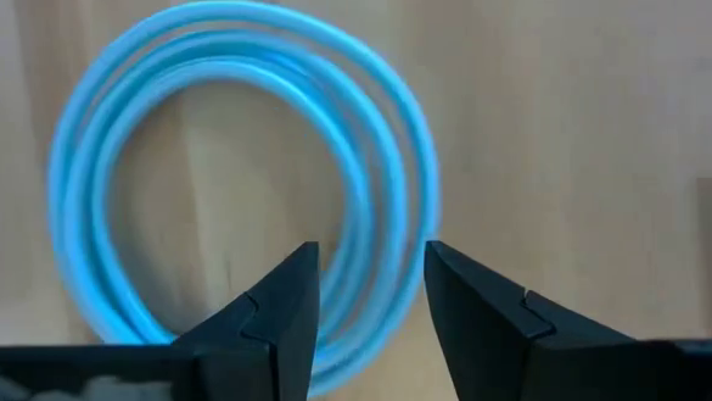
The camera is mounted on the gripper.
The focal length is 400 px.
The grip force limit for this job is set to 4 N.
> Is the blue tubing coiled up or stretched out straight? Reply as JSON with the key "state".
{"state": "coiled up"}
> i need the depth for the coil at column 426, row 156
14.2 cm
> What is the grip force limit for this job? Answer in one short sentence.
The grip force limit is 4 N.
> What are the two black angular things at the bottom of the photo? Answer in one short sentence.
They are the fingers of the gripper.
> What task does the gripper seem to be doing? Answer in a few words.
Reaching to grasp the blue coil
